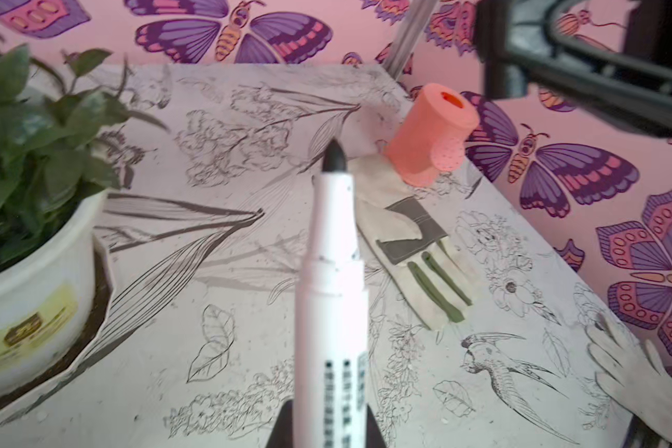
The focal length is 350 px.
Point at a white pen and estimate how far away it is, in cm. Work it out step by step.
Pixel: (331, 294)
Edges: (295, 330), (366, 331)
Apparent size = √((366 - 295)² + (331 - 330)²) = 71 px
Actual size ≈ 1.2 cm
Distance from the camera = focal length × actual size / apparent size = 350 × 1.2 / 71 = 5.9 cm
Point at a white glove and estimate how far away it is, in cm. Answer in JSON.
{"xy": [636, 380], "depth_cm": 48.0}
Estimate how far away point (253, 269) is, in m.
0.369
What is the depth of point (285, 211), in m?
0.432
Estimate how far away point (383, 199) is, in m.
0.505
